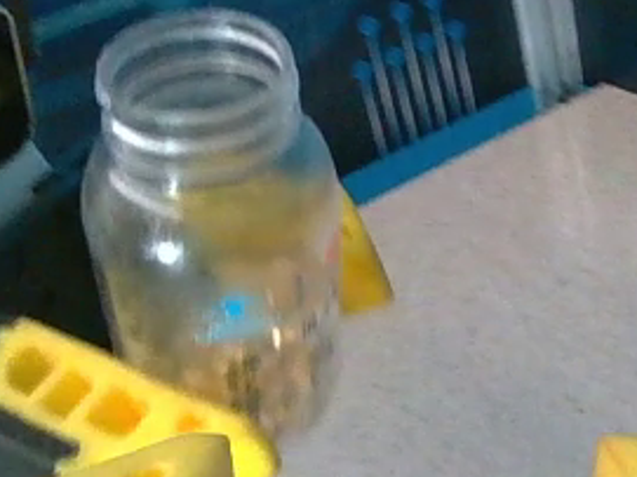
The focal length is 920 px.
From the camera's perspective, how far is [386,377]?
24.98 inches

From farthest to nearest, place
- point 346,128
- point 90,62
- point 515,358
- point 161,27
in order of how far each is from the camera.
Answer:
point 346,128 → point 90,62 → point 515,358 → point 161,27

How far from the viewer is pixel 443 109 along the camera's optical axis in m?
0.93

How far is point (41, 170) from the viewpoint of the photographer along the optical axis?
257 mm

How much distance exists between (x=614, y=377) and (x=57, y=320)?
0.42 m

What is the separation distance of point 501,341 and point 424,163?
0.30 m

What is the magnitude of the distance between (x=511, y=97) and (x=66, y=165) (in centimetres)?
76.7

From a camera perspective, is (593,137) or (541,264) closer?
(541,264)

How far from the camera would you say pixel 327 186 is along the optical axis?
0.593 ft

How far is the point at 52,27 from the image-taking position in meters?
0.73

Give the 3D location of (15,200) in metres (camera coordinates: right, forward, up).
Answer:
(-0.079, 0.250, 0.010)

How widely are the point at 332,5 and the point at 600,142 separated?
27.5 cm

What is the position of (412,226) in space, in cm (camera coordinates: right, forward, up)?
(8.1, 78.3, 1.1)

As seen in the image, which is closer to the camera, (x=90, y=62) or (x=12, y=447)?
(x=12, y=447)

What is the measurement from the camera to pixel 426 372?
2.059 ft

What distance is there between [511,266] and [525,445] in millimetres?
180

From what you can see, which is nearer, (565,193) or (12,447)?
(12,447)

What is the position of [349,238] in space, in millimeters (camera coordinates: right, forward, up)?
(7, 220, 0)

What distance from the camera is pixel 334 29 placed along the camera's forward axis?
2.768 feet

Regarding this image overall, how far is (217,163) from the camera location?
6.39 inches

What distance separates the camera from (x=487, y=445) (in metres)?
0.56

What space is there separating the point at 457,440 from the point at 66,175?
14.68 inches

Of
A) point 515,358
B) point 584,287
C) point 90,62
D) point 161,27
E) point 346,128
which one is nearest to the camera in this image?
point 161,27
